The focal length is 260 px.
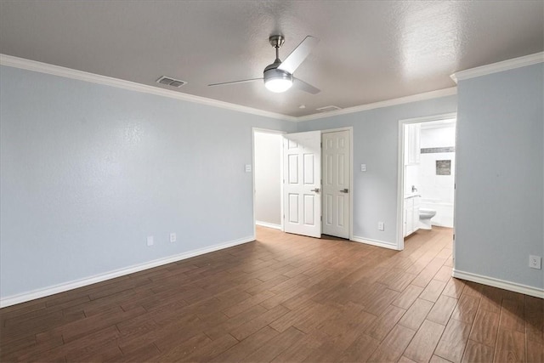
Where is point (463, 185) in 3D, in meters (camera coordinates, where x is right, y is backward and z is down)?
(2.27, -3.08, 0.05)

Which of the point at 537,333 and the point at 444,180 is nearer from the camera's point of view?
the point at 537,333

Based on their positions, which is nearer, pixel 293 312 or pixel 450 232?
pixel 293 312

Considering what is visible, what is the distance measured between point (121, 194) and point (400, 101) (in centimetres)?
426

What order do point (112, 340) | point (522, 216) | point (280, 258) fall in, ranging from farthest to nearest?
point (280, 258)
point (522, 216)
point (112, 340)

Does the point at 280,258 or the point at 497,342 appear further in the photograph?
the point at 280,258

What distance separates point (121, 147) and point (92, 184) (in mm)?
561

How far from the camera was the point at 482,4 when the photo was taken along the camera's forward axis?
70.8 inches

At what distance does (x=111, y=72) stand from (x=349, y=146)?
12.4ft

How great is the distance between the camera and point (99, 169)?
10.2 feet

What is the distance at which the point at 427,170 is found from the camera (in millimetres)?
6199

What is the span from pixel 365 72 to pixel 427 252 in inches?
118

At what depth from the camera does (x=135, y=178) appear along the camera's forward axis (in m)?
3.41

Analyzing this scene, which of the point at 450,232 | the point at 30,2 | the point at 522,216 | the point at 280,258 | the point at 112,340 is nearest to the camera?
the point at 30,2

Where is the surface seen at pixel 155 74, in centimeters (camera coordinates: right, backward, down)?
(-135, -304, -125)

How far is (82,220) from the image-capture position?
3.02 meters

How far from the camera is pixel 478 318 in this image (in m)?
2.32

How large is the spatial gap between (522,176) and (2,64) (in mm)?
5363

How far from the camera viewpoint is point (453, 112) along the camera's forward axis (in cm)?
365

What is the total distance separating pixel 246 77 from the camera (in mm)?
3123

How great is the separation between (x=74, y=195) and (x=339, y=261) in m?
3.47

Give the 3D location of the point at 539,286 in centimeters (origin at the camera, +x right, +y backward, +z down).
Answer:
(275, -268, 108)

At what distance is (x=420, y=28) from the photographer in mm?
2096
